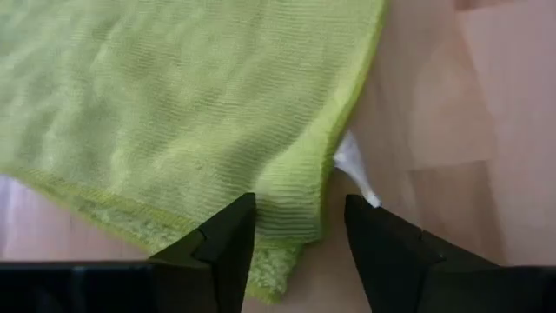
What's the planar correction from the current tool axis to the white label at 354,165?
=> 19 millimeters right; 15 millimeters up
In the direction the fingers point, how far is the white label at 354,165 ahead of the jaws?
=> 7 millimeters
